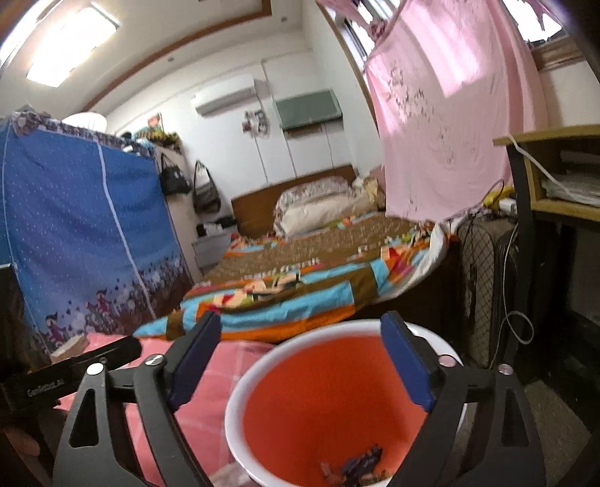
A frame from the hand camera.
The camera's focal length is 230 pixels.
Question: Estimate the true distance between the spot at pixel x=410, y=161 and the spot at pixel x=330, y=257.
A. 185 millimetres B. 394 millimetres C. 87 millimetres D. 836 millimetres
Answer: D.

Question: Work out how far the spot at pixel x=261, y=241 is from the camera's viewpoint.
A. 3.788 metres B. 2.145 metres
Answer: B.

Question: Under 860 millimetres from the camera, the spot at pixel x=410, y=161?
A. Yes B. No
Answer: B.

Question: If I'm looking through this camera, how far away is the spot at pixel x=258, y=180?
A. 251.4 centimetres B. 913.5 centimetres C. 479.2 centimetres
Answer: A.

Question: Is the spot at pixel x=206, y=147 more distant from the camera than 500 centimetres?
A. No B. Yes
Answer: A.

